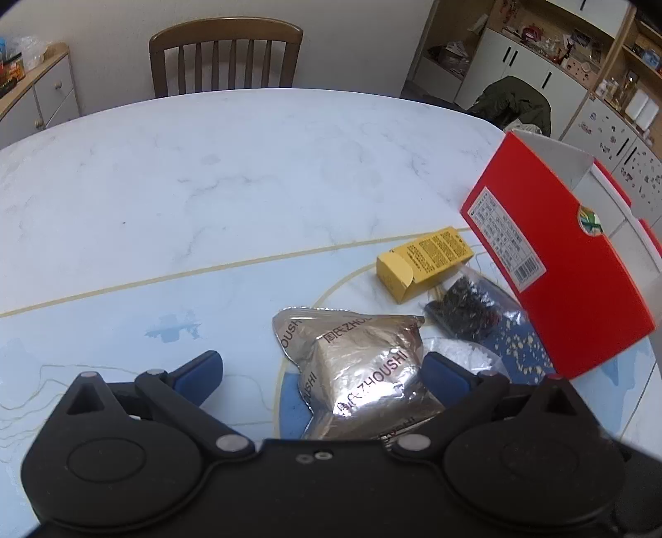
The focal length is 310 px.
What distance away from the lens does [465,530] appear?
35 mm

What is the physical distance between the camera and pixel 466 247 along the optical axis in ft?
0.712

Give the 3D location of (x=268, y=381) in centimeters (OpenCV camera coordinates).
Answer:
(-3.2, 5.5, 16.8)

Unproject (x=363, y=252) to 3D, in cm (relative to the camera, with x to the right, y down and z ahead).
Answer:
(2.9, -2.4, 23.1)

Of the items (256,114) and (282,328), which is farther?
(256,114)

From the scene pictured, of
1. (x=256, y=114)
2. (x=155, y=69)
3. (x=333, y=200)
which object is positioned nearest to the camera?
(x=333, y=200)

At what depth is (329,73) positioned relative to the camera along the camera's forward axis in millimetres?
929

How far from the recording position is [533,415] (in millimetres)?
62

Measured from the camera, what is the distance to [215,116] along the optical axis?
30.2 centimetres

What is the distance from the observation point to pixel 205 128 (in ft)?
0.936

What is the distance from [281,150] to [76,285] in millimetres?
220

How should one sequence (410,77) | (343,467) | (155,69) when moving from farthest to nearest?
(410,77) > (155,69) > (343,467)

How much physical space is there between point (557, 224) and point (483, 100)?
59.21 inches

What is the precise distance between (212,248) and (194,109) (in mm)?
226

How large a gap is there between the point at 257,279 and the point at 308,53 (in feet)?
3.296

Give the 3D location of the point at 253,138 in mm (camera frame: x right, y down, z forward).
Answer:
(-74, -150, 287)

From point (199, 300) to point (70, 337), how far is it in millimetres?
98

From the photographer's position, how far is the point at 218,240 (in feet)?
0.698

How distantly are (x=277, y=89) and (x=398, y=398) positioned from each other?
0.405 m

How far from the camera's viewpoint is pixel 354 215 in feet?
0.824

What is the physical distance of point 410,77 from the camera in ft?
7.692

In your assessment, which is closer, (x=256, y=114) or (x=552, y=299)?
(x=552, y=299)
